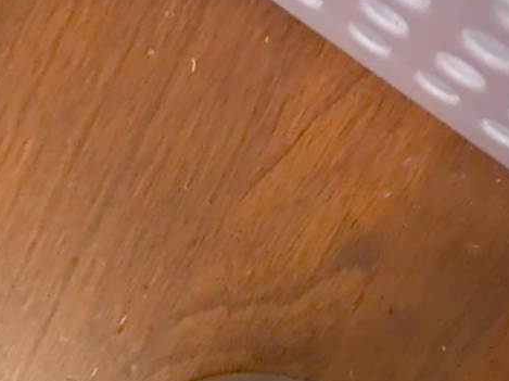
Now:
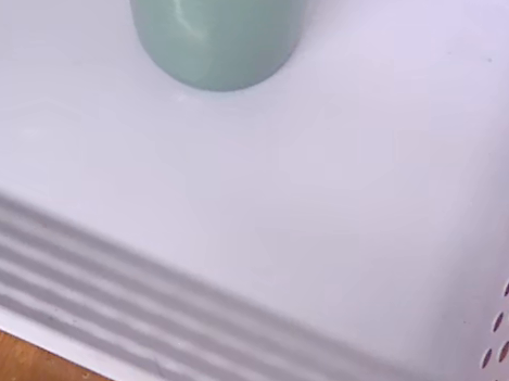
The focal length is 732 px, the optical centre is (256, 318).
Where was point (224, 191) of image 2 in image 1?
out of view
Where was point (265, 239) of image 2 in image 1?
out of view
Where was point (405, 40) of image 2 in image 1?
out of view
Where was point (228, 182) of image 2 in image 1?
out of view
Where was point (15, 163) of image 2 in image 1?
out of view
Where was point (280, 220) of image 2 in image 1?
out of view
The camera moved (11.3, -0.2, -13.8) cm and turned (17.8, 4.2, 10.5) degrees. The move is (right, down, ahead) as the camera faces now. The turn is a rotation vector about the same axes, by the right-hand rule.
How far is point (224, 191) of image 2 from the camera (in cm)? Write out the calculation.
Match in image 1: out of view, so can't triangulate
Depth ≈ 31.5 cm
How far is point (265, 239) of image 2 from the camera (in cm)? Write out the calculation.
Match in image 1: out of view, so can't triangulate
Depth ≈ 31.1 cm
